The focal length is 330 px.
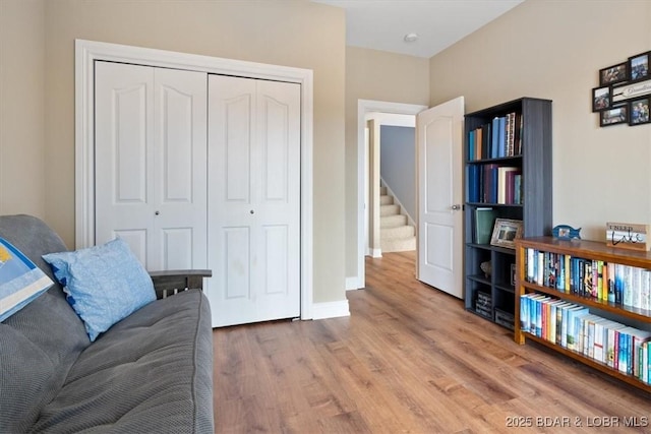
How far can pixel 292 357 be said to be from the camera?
2086 mm

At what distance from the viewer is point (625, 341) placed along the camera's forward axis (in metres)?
1.72

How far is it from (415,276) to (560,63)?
101 inches

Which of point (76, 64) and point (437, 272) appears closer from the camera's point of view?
point (76, 64)

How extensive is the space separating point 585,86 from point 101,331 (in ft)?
10.4

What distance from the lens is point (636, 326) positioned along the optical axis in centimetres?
201

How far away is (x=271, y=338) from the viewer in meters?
2.37

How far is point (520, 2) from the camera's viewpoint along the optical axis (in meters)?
2.72

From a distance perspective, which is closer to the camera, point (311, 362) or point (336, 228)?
point (311, 362)

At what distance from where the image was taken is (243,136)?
2521mm

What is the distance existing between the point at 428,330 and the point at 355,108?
92.5 inches

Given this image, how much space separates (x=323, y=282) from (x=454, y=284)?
4.53ft

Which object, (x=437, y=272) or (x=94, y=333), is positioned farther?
(x=437, y=272)

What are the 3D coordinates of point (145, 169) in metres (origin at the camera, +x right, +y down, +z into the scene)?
(-1.24, -0.33, 2.31)

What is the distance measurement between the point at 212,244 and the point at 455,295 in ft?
7.65

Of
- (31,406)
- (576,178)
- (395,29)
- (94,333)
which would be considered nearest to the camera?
(31,406)

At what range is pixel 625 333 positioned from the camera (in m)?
1.72

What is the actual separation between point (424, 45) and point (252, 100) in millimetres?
2100

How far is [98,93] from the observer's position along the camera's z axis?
7.16 feet

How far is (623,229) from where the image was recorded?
1.95 meters

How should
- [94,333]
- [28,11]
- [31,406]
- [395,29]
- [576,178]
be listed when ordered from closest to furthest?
[31,406]
[94,333]
[28,11]
[576,178]
[395,29]

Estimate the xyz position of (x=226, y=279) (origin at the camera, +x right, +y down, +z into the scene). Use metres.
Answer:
(-0.75, 0.47, 2.53)

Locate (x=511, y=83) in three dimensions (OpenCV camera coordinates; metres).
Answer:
(1.60, -1.15, 2.86)
